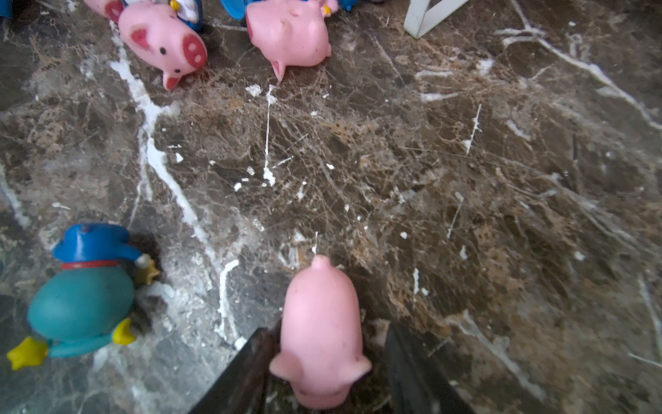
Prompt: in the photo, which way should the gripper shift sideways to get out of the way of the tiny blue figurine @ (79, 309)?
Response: Right.

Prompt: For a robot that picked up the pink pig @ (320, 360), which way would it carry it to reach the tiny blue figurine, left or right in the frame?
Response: Left.

